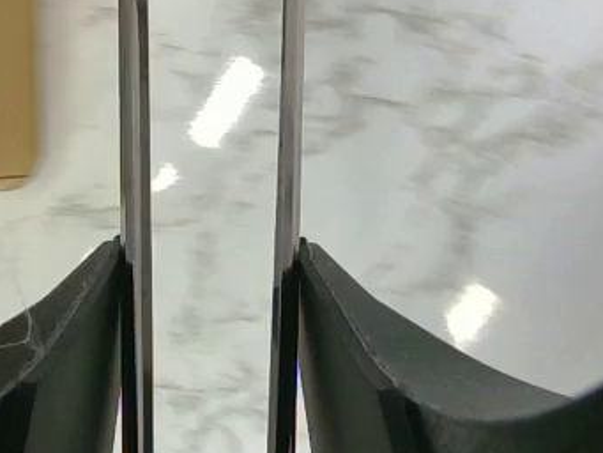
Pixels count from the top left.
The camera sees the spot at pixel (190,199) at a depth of 0.310 metres.
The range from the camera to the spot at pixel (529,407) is 0.066 metres.
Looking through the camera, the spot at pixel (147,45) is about 0.304 metres away.
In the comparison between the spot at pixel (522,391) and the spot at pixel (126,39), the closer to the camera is the spot at pixel (522,391).
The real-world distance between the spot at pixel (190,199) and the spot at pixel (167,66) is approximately 0.061 metres.
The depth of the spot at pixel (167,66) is 0.304 metres.
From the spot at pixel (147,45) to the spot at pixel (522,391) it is 0.264 metres.
